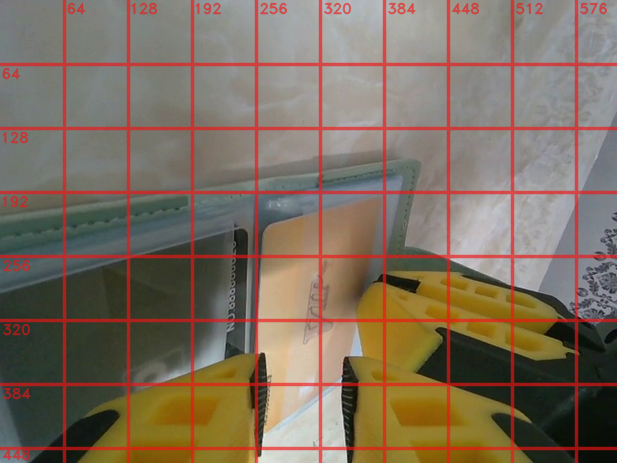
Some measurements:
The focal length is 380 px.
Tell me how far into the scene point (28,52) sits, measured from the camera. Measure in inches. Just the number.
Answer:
2.4
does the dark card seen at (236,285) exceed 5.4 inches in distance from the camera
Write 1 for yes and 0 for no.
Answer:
0
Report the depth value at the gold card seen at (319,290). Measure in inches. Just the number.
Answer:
5.3
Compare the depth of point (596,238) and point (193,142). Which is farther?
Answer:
point (596,238)
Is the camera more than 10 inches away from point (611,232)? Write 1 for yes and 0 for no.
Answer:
1
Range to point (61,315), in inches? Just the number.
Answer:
2.9
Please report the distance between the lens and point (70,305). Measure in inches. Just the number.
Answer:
2.9
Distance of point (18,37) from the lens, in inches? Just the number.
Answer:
2.4
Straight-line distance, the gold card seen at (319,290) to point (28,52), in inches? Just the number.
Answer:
4.0
